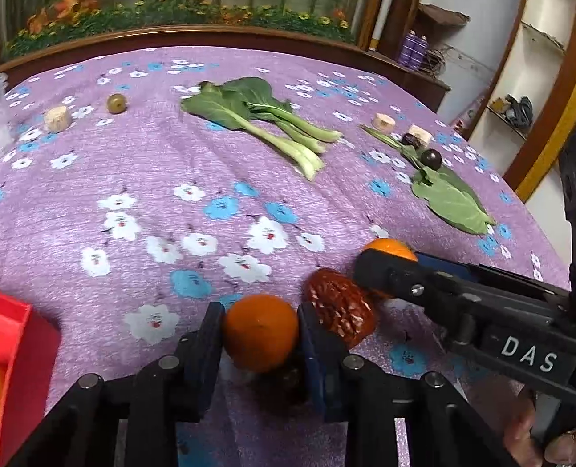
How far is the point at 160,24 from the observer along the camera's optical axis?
2.589 feet

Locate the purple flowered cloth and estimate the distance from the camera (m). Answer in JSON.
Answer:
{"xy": [172, 187], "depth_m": 0.176}

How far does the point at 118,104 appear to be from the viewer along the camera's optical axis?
0.229 meters

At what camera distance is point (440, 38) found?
3.835ft

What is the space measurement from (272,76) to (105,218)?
362mm

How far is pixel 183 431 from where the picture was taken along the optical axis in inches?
3.43

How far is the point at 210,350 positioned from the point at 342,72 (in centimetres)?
59.2

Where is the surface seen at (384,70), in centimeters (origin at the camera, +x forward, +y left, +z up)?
(119.0, -52.5, 84.8)

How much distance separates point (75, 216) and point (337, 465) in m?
0.208

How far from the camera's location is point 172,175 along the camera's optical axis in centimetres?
18.5

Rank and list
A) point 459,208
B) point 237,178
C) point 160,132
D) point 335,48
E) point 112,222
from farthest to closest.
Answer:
point 335,48 > point 459,208 > point 160,132 > point 237,178 > point 112,222

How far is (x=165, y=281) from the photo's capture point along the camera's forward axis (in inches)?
5.17

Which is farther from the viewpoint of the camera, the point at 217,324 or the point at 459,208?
the point at 459,208

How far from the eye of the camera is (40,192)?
144 mm

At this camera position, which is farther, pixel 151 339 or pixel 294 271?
pixel 294 271

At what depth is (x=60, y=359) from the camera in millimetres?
87

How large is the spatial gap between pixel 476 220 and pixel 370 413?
0.876 feet

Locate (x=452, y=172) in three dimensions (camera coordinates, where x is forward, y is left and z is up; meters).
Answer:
(0.308, -0.218, 0.080)

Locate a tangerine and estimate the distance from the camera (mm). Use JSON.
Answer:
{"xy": [259, 334], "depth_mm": 100}

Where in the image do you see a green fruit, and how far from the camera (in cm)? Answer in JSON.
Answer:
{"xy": [116, 103], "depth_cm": 22.7}

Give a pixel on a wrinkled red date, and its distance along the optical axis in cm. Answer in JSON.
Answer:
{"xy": [340, 312], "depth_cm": 12.2}
